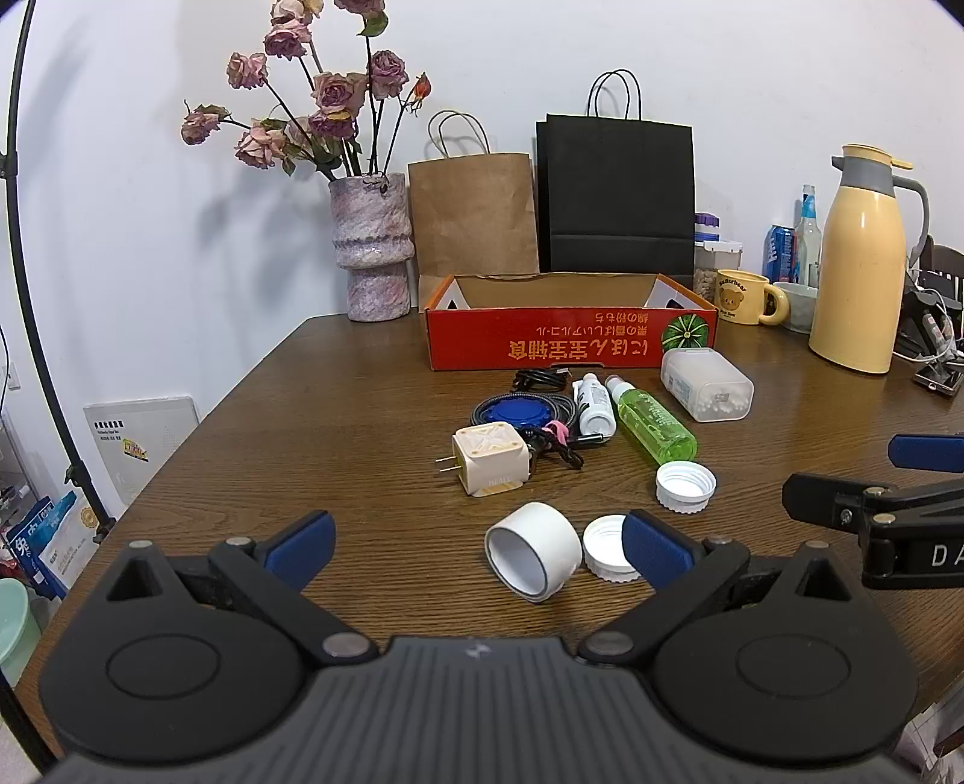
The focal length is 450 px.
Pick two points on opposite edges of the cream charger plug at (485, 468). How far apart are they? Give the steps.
Real size ≈ 4.9 cm
Opposite edges: (475, 425), (491, 493)
Size in pixels = √((491 − 475)² + (493 − 425)²) = 70 px
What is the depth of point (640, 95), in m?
0.652
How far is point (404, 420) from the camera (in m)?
0.401
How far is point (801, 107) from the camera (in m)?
0.628
